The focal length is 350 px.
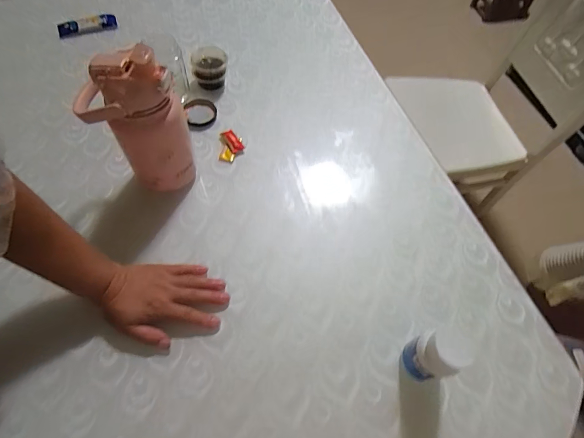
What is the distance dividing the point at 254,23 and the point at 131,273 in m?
0.676

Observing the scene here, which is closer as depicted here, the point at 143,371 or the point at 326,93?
the point at 143,371

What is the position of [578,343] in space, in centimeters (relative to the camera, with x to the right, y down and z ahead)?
(87.1, 37.9, 105.1)

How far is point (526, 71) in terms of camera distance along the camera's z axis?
1.161 m

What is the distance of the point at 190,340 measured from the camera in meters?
0.459

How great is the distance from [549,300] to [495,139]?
1.790 ft

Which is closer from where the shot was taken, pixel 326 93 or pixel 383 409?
pixel 383 409

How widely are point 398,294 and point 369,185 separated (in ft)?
0.655

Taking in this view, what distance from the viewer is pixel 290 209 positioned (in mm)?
581

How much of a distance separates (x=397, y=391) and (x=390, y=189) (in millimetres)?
315

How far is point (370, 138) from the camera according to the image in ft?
2.166

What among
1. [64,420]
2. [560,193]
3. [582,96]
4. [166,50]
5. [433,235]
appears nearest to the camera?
[64,420]

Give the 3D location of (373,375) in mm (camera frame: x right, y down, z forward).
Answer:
(106, 203, 450)

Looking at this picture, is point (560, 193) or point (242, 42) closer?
point (242, 42)

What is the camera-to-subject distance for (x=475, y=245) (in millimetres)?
554

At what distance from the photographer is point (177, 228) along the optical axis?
537 mm

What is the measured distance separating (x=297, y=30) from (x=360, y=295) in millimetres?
677

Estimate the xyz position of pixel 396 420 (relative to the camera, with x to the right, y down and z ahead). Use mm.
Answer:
(129, 248, 426)

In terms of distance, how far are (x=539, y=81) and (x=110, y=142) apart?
1.281m

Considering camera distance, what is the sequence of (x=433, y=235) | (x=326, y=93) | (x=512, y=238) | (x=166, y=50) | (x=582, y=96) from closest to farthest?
(x=433, y=235) < (x=166, y=50) < (x=326, y=93) < (x=582, y=96) < (x=512, y=238)

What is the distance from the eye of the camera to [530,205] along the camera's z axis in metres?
1.311

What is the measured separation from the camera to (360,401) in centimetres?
43.5

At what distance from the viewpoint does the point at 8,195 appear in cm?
31.2
